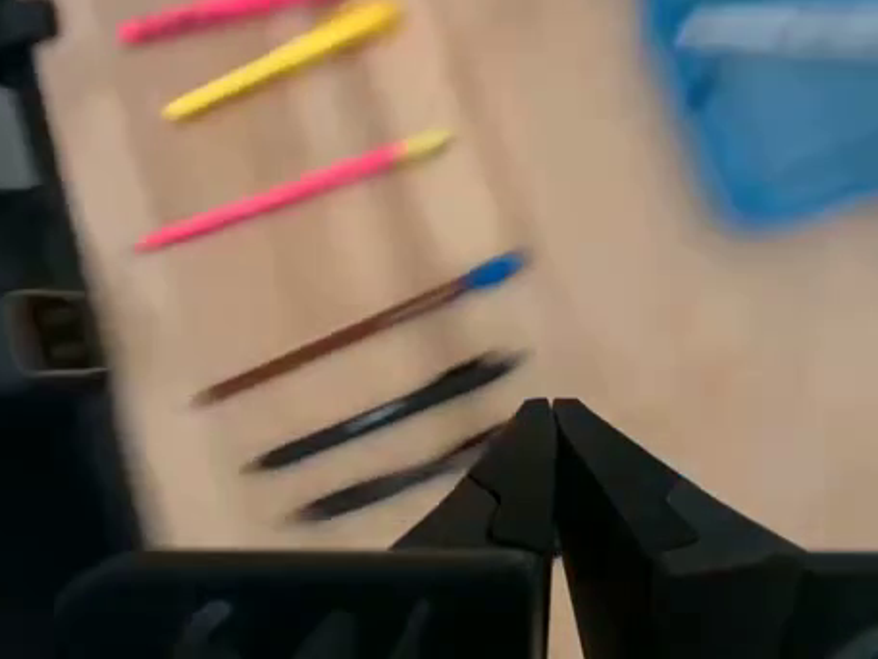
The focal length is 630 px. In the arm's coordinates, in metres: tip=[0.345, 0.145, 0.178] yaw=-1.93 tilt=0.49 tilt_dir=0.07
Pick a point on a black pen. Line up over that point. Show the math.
Black pen: at (478, 370)
Where the gripper would land: (595, 387)
Gap right in the picture ≈ -0.054 m
Gap up in the picture ≈ 0.007 m
Picture right, in the arm's axes = (cos(yaw), sin(yaw)) = (cos(-1.93), sin(-1.93)) = (-0.352, -0.936)
Picture up, in the arm's axes = (-sin(yaw), cos(yaw)) = (0.936, -0.352)
Move = gap right · picture right + gap up · picture up = -0.054 · (-0.352, -0.936) + 0.007 · (0.936, -0.352) = (0.026, 0.048) m
Target = tip + move = (0.345, 0.145) + (0.026, 0.048) = (0.371, 0.193) m
Length of the move = √(0.026² + 0.048²) = 0.055 m
Lined up before the move (within 0.02 m)? 0.055 ≥ 0.02, so no
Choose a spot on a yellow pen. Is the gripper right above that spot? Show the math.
Yellow pen: at (372, 16)
Where the gripper would land: (595, 387)
Gap right in the picture ≈ -0.108 m
Gap up in the picture ≈ 0.184 m
Picture right, in the arm's axes = (cos(yaw), sin(yaw)) = (cos(-1.93), sin(-1.93)) = (-0.352, -0.936)
Picture up, in the arm's axes = (-sin(yaw), cos(yaw)) = (0.936, -0.352)
Move = gap right · picture right + gap up · picture up = -0.108 · (-0.352, -0.936) + 0.184 · (0.936, -0.352) = (0.210, 0.036) m
Target = tip + move = (0.345, 0.145) + (0.210, 0.036) = (0.555, 0.181) m
Length of the move = √(0.210² + 0.036²) = 0.213 m
Lined up (within 0.02 m)? 0.213 ≥ 0.02, so no
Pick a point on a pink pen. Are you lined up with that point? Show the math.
Pink pen: at (351, 170)
Where the gripper would land: (595, 387)
Gap right in the picture ≈ -0.118 m
Gap up in the picture ≈ 0.105 m
Picture right, in the arm's axes = (cos(yaw), sin(yaw)) = (cos(-1.93), sin(-1.93)) = (-0.352, -0.936)
Picture up, in the arm's axes = (-sin(yaw), cos(yaw)) = (0.936, -0.352)
Move = gap right · picture right + gap up · picture up = -0.118 · (-0.352, -0.936) + 0.105 · (0.936, -0.352) = (0.140, 0.073) m
Target = tip + move = (0.345, 0.145) + (0.140, 0.073) = (0.485, 0.218) m
Length of the move = √(0.140² + 0.073²) = 0.158 m
Lined up (within 0.02 m)? 0.158 ≥ 0.02, so no
